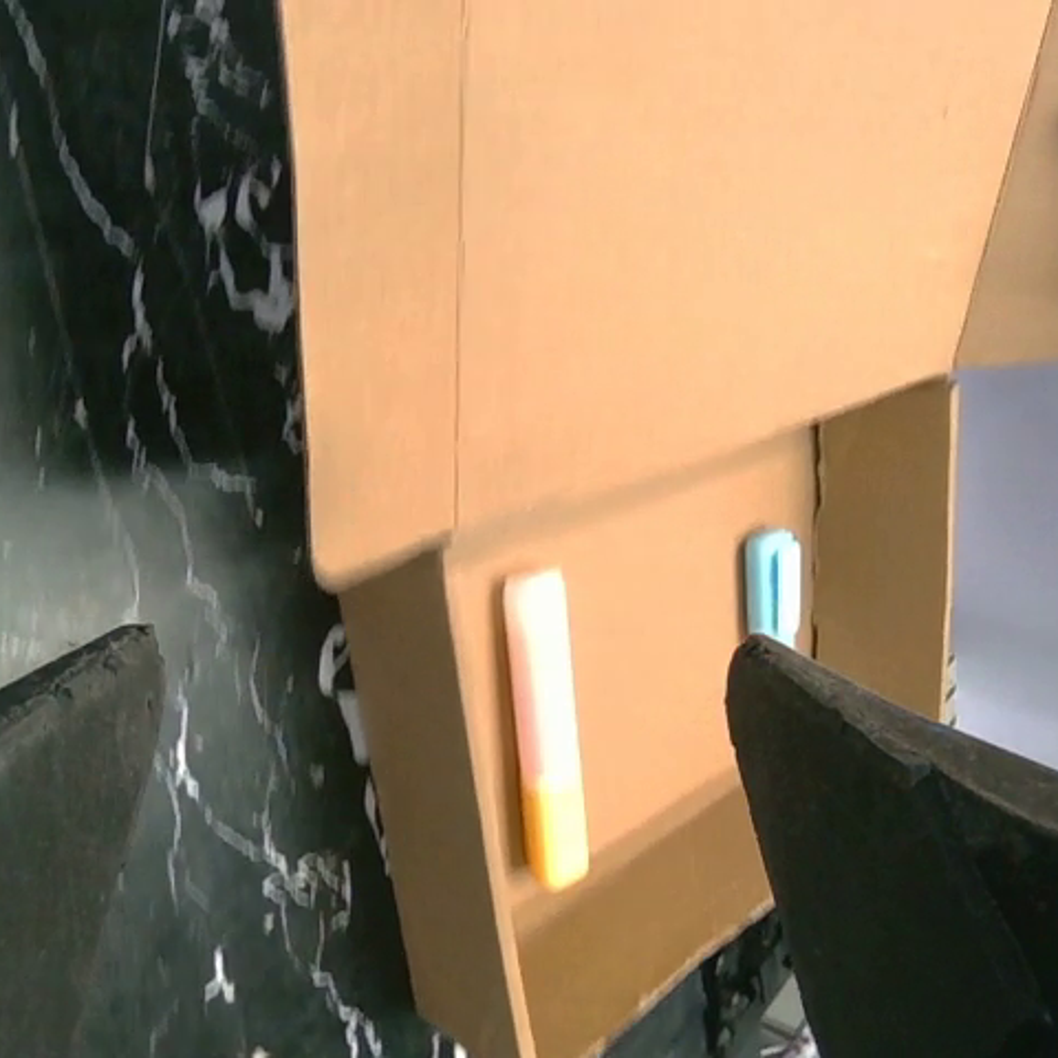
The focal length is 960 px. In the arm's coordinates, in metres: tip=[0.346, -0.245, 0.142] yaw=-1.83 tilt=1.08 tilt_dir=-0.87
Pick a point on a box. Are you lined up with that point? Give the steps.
Box: pixel (686, 265)
Going straight down, the gripper lands at: (72, 584)
Gap right in the image ≈ 0.112 m
Gap up in the image ≈ 0.080 m
Image right, in the arm's axes = (cos(yaw), sin(yaw)) = (cos(-1.83), sin(-1.83)) = (-0.256, -0.967)
Image up, in the arm's axes = (-sin(yaw), cos(yaw)) = (0.967, -0.256)
Move = gap right × image right + gap up × image up = 0.112 × (-0.256, -0.967) + 0.080 × (0.967, -0.256) = (0.049, -0.129) m
New position = tip + move = (0.346, -0.245) + (0.049, -0.129) = (0.395, -0.374) m
Distance to move = √(0.049² + (-0.129)²) = 0.138 m
Lined up (within 0.02 m)? 0.138 ≥ 0.02, so no
